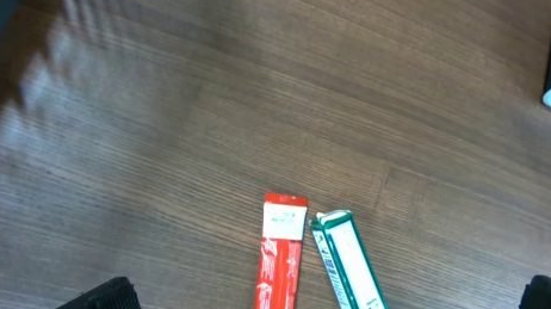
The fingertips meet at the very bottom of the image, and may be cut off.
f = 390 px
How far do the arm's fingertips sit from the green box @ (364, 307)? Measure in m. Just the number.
0.187

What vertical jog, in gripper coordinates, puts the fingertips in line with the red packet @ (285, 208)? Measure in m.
down: 0.087

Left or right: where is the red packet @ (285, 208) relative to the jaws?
left

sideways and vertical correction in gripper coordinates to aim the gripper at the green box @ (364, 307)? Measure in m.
right: 0.023, down: 0.137

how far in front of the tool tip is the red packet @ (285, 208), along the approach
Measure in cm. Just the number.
17.3

